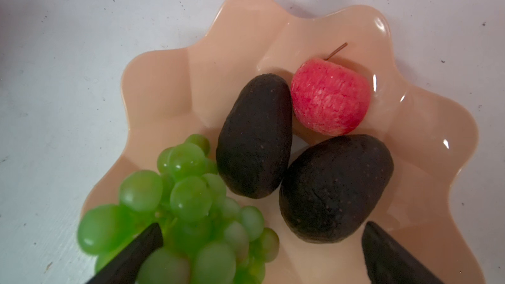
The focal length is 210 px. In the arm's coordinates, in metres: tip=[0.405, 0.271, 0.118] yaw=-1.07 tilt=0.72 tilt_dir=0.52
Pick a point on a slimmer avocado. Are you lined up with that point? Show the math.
Slimmer avocado: pixel (254, 136)
Spot straight below the gripper: (262, 203)
Gap right in the picture ≈ -0.004 m
Gap up in the picture ≈ 0.048 m
Picture right, in the arm's axes = (cos(yaw), sin(yaw)) = (cos(-1.07), sin(-1.07)) = (0.480, -0.877)
Picture up, in the arm's axes = (-sin(yaw), cos(yaw)) = (0.877, 0.480)
Move = gap right × picture right + gap up × picture up = -0.004 × (0.480, -0.877) + 0.048 × (0.877, 0.480) = (0.040, 0.027) m
Target = tip + move = (0.405, 0.271) + (0.040, 0.027) = (0.445, 0.298) m
Length of the move = √(0.040² + 0.027²) = 0.048 m
Lined up (within 0.02 m)? 0.048 ≥ 0.02, so no
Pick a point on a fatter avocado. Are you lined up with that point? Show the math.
Fatter avocado: pixel (335, 187)
Spot straight below the gripper: (262, 203)
Gap right in the picture ≈ 0.048 m
Gap up in the picture ≈ 0.016 m
Picture right, in the arm's axes = (cos(yaw), sin(yaw)) = (cos(-1.07), sin(-1.07)) = (0.480, -0.877)
Picture up, in the arm's axes = (-sin(yaw), cos(yaw)) = (0.877, 0.480)
Move = gap right × picture right + gap up × picture up = 0.048 × (0.480, -0.877) + 0.016 × (0.877, 0.480) = (0.037, -0.034) m
Target = tip + move = (0.405, 0.271) + (0.037, -0.034) = (0.442, 0.237) m
Length of the move = √(0.037² + (-0.034)²) = 0.050 m
Lined up (within 0.02 m)? 0.050 ≥ 0.02, so no
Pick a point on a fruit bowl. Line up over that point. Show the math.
Fruit bowl: pixel (171, 81)
Spot straight below the gripper: (262, 203)
Gap right in the picture ≈ -0.071 m
Gap up in the picture ≈ 0.090 m
Picture right, in the arm's axes = (cos(yaw), sin(yaw)) = (cos(-1.07), sin(-1.07)) = (0.480, -0.877)
Picture up, in the arm's axes = (-sin(yaw), cos(yaw)) = (0.877, 0.480)
Move = gap right × picture right + gap up × picture up = -0.071 × (0.480, -0.877) + 0.090 × (0.877, 0.480) = (0.045, 0.105) m
Target = tip + move = (0.405, 0.271) + (0.045, 0.105) = (0.450, 0.376) m
Length of the move = √(0.045² + 0.105²) = 0.114 m
Lined up before the move (within 0.02 m)? 0.114 ≥ 0.02, so no
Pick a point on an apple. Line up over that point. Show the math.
Apple: pixel (330, 97)
Spot straight below the gripper: (262, 203)
Gap right in the picture ≈ 0.048 m
Gap up in the picture ≈ 0.071 m
Picture right, in the arm's axes = (cos(yaw), sin(yaw)) = (cos(-1.07), sin(-1.07)) = (0.480, -0.877)
Picture up, in the arm's axes = (-sin(yaw), cos(yaw)) = (0.877, 0.480)
Move = gap right × picture right + gap up × picture up = 0.048 × (0.480, -0.877) + 0.071 × (0.877, 0.480) = (0.085, -0.008) m
Target = tip + move = (0.405, 0.271) + (0.085, -0.008) = (0.490, 0.263) m
Length of the move = √(0.085² + (-0.008)²) = 0.085 m
Lined up before the move (within 0.02 m)? 0.085 ≥ 0.02, so no
